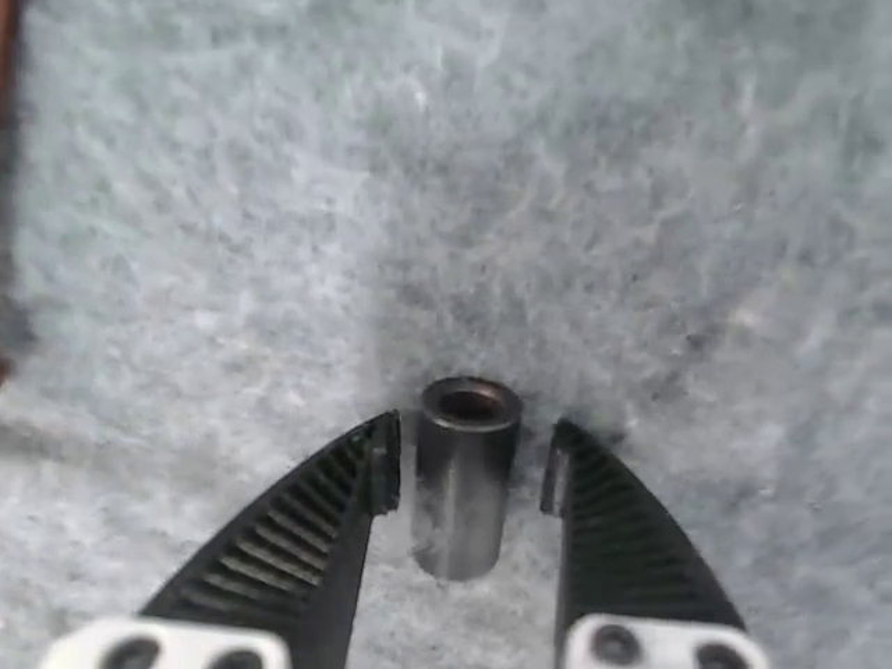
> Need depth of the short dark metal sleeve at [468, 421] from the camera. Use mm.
107 mm
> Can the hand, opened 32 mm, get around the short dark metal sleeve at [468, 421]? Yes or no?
yes
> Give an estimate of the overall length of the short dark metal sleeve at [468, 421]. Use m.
0.039 m
